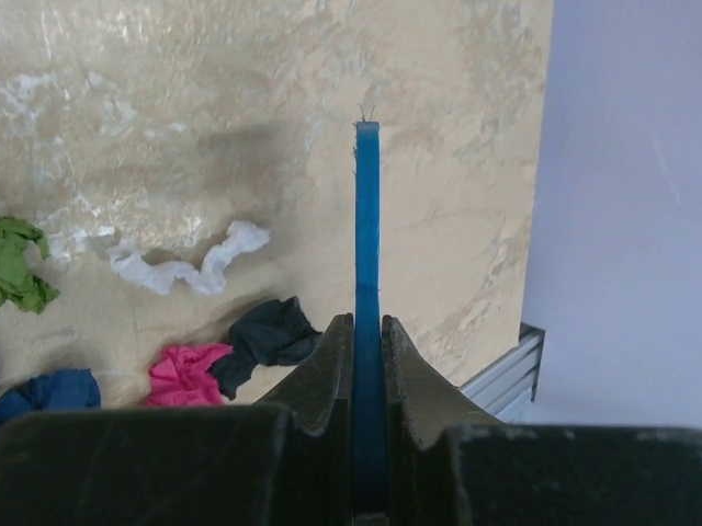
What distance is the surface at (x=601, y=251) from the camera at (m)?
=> 0.435 meters
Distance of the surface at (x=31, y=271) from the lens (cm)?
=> 19.5 centimeters
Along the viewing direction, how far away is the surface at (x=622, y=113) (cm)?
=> 38.4 centimeters
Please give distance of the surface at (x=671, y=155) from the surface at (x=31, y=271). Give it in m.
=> 0.430 meters
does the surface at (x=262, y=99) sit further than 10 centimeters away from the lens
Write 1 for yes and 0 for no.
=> 1
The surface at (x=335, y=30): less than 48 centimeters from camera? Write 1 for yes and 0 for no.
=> 1
